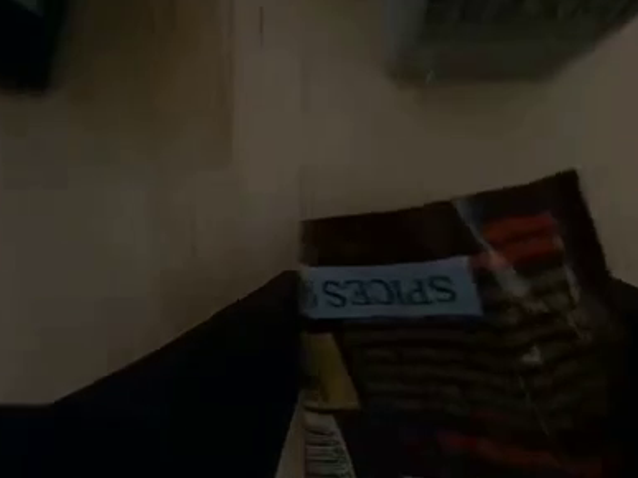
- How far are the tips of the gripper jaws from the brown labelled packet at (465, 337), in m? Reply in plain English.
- From the end effector fingertips to the brown labelled packet at (465, 337) it is 0.021 m.
